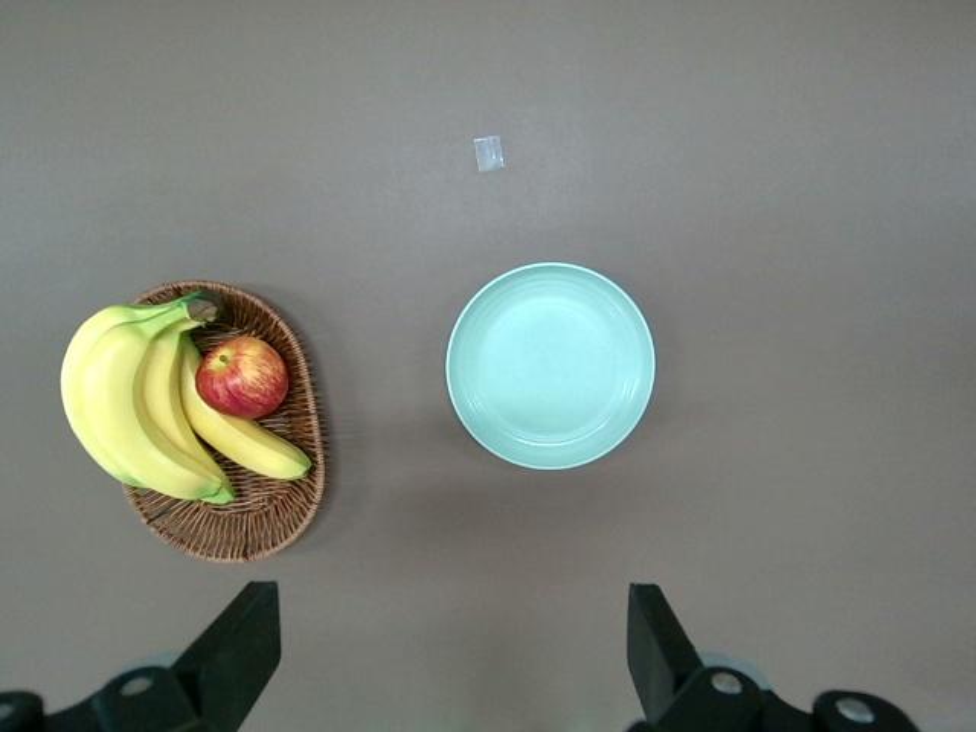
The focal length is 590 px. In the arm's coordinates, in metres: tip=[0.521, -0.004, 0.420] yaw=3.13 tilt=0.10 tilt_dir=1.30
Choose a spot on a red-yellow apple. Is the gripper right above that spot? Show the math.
Red-yellow apple: pixel (241, 377)
Spot straight below the gripper: (493, 356)
Error right in the image ≈ -0.222 m
Error up in the image ≈ -0.004 m
Image right, in the arm's axes = (cos(yaw), sin(yaw)) = (cos(3.13), sin(3.13)) = (-1.000, 0.012)
Image up, in the arm's axes = (-sin(yaw), cos(yaw)) = (-0.012, -1.000)
Move = error right * image right + error up * image up = -0.222 * (-1.000, 0.012) + (-0.004) * (-0.012, -1.000) = (0.222, 0.001) m
New position = tip + move = (0.521, -0.004) + (0.222, 0.001) = (0.743, -0.003) m
Distance to move = sqrt(0.222^2 + 0.001^2) = 0.222 m
Lined up (within 0.02 m)? 0.222 >= 0.02, so no
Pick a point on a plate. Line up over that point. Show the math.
Plate: pixel (551, 349)
Spot straight below the gripper: (493, 356)
Error right in the image ≈ 0.056 m
Error up in the image ≈ 0.006 m
Image right, in the arm's axes = (cos(yaw), sin(yaw)) = (cos(3.13), sin(3.13)) = (-1.000, 0.012)
Image up, in the arm's axes = (-sin(yaw), cos(yaw)) = (-0.012, -1.000)
Move = error right * image right + error up * image up = 0.056 * (-1.000, 0.012) + 0.006 * (-0.012, -1.000) = (-0.056, -0.005) m
New position = tip + move = (0.521, -0.004) + (-0.056, -0.005) = (0.465, -0.009) m
Distance to move = sqrt((-0.056)^2 + (-0.005)^2) = 0.056 m
Lined up to begin with (within 0.02 m)? 0.056 >= 0.02, so no
